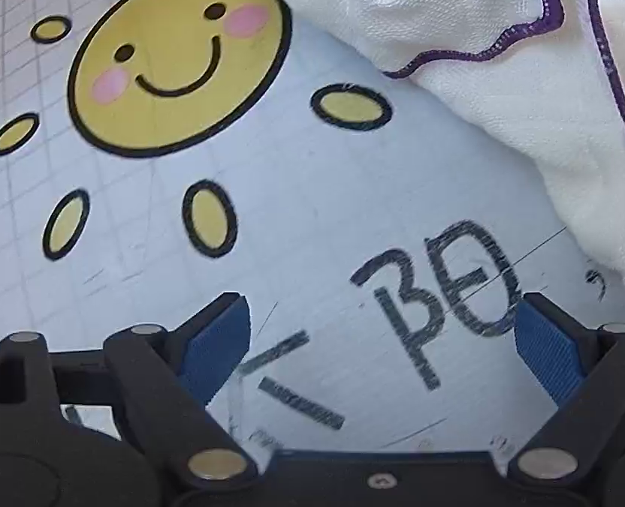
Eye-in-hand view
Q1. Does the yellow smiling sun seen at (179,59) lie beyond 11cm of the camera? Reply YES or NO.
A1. YES

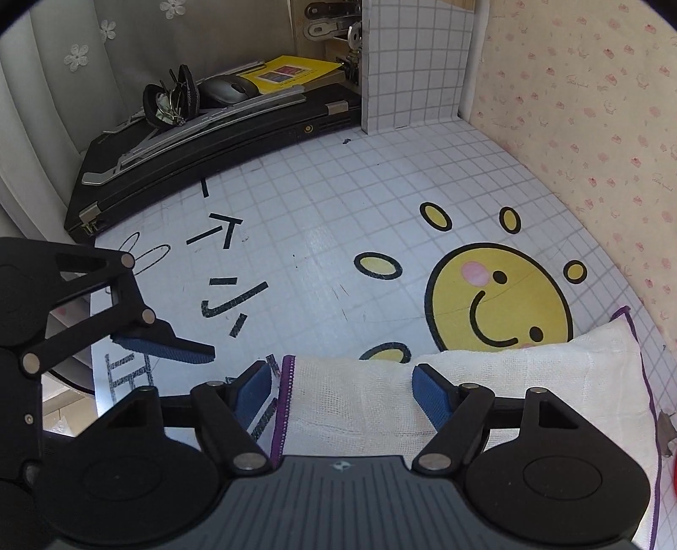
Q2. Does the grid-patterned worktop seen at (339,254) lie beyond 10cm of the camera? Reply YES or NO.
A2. YES

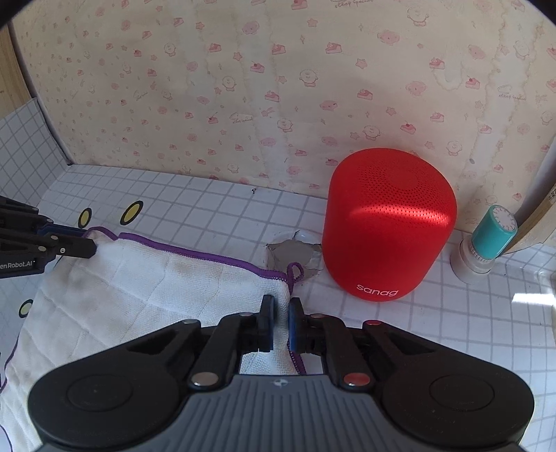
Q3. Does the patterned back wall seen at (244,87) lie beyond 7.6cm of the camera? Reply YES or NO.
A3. YES

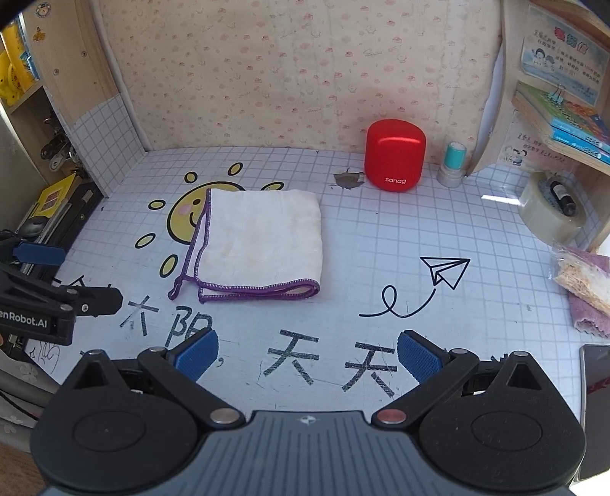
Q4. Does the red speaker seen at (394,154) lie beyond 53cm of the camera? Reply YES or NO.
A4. NO

